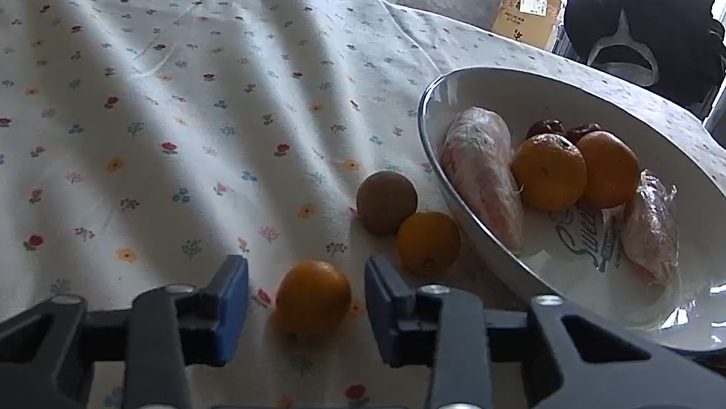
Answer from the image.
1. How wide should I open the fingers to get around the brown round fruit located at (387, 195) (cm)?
2.6 cm
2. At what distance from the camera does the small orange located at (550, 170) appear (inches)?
9.0 in
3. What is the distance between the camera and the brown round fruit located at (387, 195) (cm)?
20.8 cm
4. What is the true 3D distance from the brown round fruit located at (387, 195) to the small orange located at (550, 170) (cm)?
8.7 cm
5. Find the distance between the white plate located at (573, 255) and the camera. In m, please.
0.219 m
